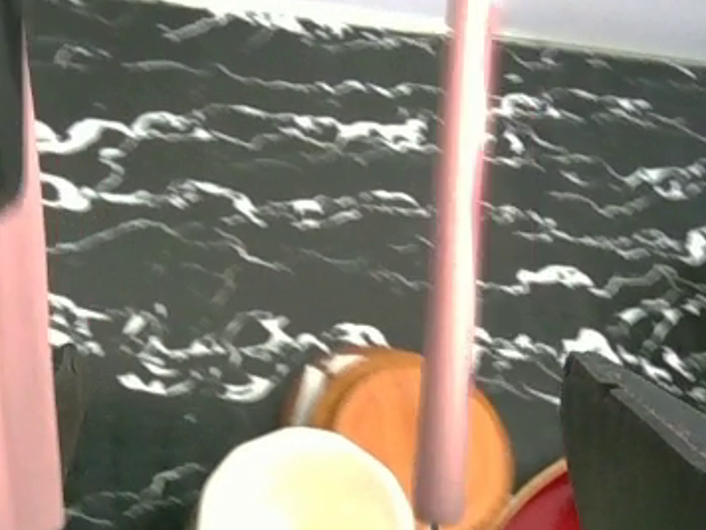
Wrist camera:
> Which of point (28, 183) and point (671, 130) is at the front, depth-wise?
Point (28, 183).
> Which of point (369, 32) and point (415, 405) is at the front, depth-wise?
Point (415, 405).
> Which of point (615, 457) and point (157, 499) is at the front, depth-wise?
Point (615, 457).
> If I'm looking through this camera, how far away is point (121, 415) in centimetres?
43.4 cm.
